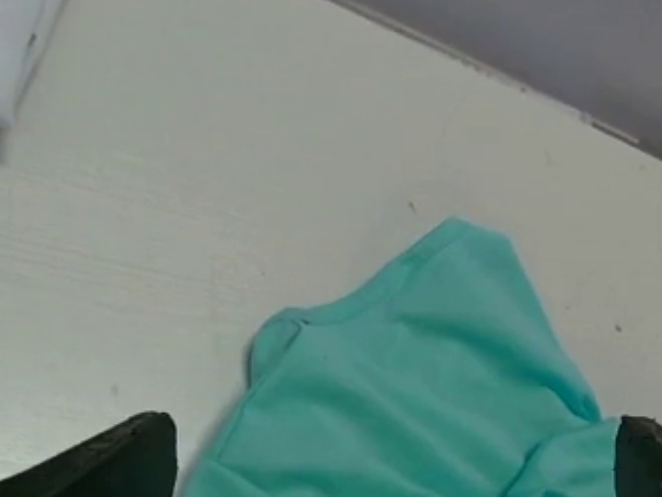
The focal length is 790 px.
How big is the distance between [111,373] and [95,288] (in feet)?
0.162

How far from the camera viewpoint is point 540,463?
48.5 centimetres

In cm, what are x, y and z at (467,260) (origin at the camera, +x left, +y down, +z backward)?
(-9.3, 0.8, -53.4)

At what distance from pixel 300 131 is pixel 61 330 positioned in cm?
22.6

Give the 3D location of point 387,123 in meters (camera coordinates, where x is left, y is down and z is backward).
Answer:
(-0.044, -0.094, -0.616)

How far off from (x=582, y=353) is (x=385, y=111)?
0.241 meters

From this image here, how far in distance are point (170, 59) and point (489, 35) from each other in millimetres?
305

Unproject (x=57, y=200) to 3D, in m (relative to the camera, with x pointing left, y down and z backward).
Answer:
(0.150, -0.025, -0.461)

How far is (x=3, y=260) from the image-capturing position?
1.414 ft

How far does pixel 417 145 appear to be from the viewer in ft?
2.037

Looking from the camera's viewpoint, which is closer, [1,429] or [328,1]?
[1,429]

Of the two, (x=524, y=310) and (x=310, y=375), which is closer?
(x=310, y=375)

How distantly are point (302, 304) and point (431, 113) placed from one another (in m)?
0.226

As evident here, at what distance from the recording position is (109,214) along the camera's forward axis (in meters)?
0.472

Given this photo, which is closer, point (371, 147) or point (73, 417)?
point (73, 417)

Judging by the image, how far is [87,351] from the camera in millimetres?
426

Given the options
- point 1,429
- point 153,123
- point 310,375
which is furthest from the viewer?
point 153,123

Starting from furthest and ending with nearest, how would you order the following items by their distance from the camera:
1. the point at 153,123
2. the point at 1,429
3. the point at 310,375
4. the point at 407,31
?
1. the point at 407,31
2. the point at 153,123
3. the point at 310,375
4. the point at 1,429

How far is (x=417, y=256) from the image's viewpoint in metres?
0.528

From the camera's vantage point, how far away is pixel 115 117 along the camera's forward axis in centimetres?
50.6

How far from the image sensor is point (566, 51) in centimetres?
72.4

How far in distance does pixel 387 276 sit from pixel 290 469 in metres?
0.159

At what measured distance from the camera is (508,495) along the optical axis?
1.534 ft
